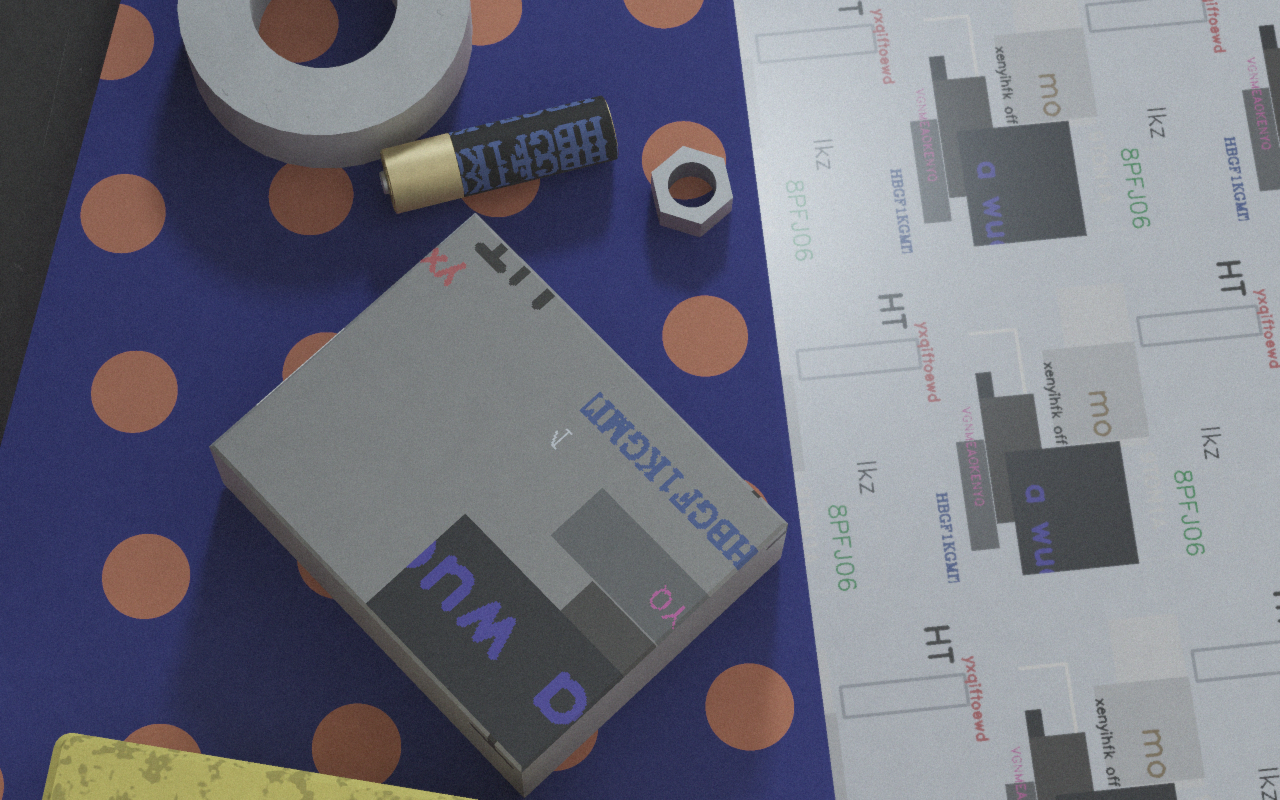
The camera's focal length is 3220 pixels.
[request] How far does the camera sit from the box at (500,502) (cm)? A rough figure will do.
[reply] 65 cm
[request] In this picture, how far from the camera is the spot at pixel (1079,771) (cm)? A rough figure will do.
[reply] 143 cm
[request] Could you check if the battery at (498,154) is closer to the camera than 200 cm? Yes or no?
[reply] yes
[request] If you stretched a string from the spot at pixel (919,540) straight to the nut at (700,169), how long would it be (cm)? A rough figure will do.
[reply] 78 cm
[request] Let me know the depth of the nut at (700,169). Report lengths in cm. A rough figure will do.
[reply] 70 cm
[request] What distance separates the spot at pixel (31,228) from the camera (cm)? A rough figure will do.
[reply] 68 cm
